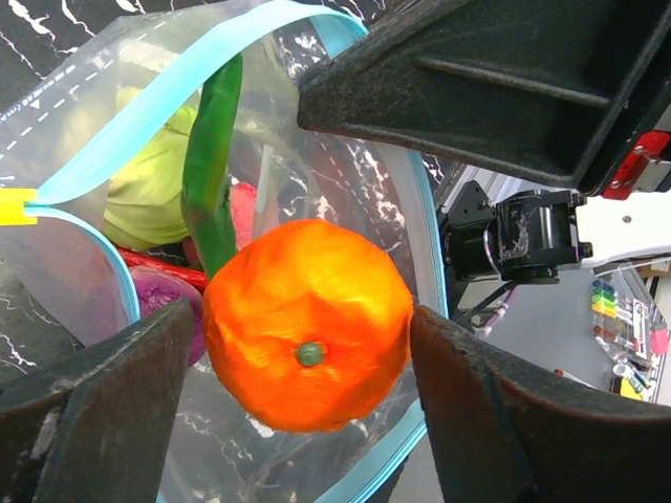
What is the direct line distance between the point at <499, 339> and the point at <382, 329>, in cm?
49.3cm
What is the direct line distance between the point at <59, 28> and the point at <100, 417>, in cm?
34.1cm
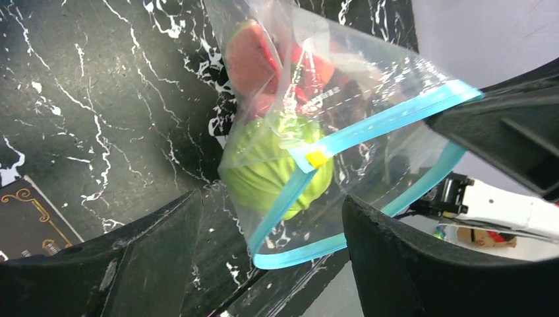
What is the direct line distance between the point at <190, 225> and the point at <420, 269>, in cm?
9.6cm
What is the direct line distance between the point at <132, 260> and the point at <398, 280>, in cm?
7.4cm
